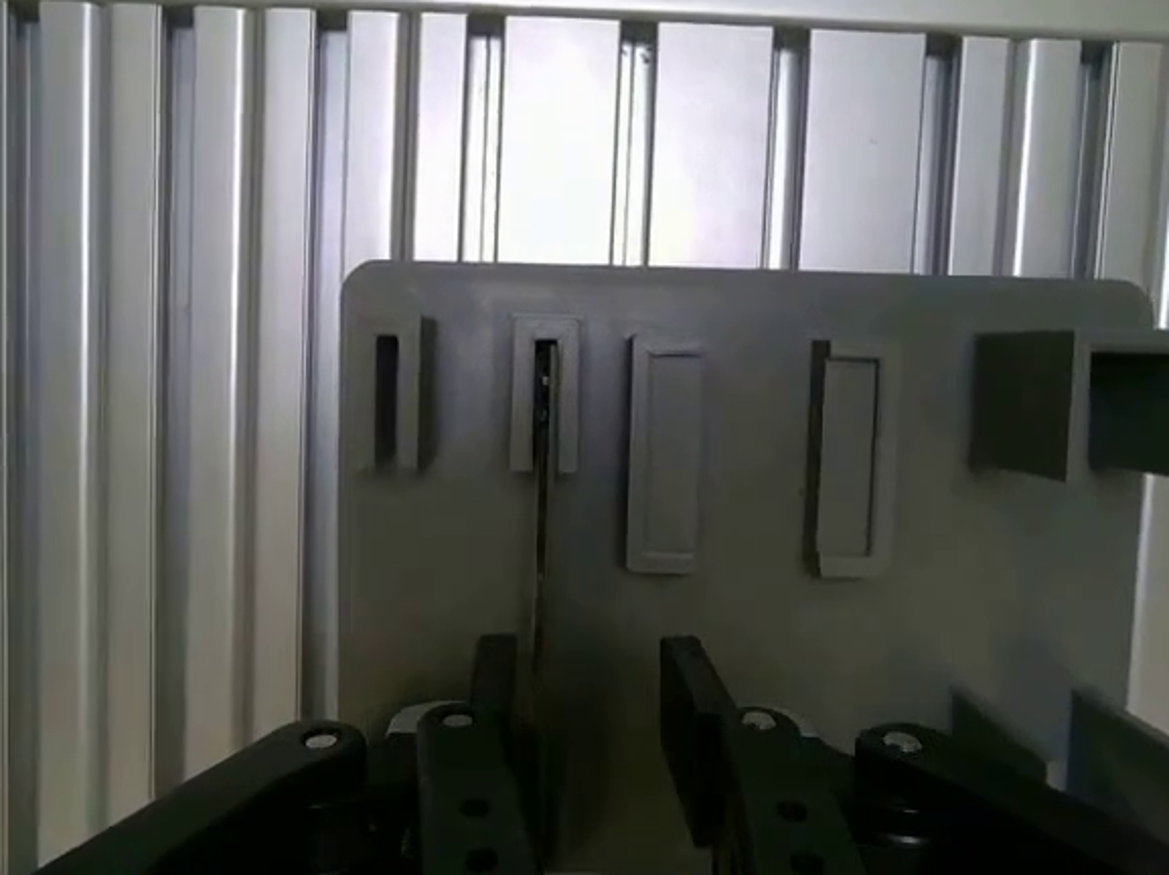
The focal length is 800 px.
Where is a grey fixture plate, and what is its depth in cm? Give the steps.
Location: (991, 592)
Edges: (340, 564), (1132, 583)
Apparent size = √((1132 − 340)² + (583 − 564)²) = 792 px
Physical size ≈ 20.6 cm
Distance from the camera = focal length × physical size / apparent size = 800 × 20.6 / 792 = 20.8 cm
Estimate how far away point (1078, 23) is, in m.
0.205
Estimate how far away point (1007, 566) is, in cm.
20.4
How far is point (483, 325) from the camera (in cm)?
20.1
